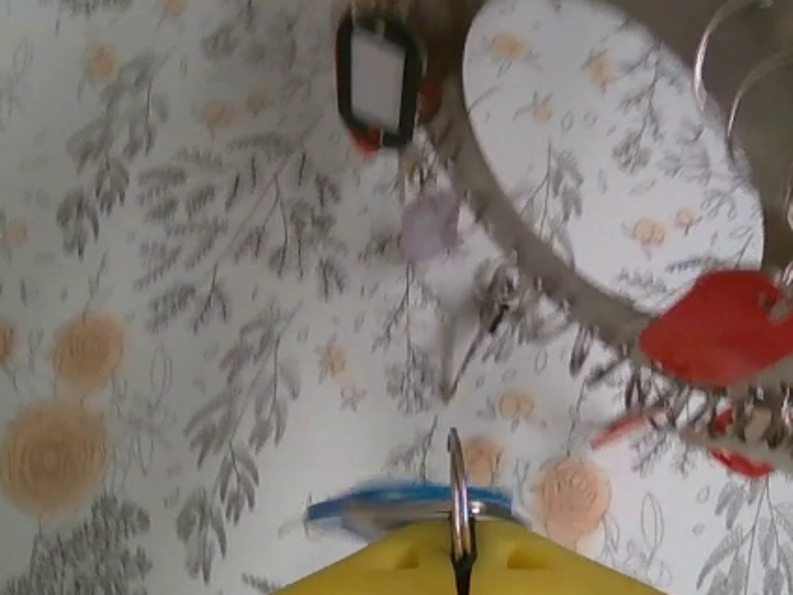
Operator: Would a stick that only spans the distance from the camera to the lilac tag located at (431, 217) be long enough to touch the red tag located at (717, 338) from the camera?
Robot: yes
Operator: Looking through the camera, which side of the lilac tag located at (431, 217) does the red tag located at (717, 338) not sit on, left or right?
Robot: left
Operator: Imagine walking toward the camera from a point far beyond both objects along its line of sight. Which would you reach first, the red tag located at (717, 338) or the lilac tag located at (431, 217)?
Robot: the lilac tag
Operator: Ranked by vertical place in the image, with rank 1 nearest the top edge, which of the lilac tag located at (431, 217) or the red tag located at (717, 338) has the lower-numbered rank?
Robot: the lilac tag
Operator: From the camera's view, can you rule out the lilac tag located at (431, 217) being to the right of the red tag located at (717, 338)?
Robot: yes
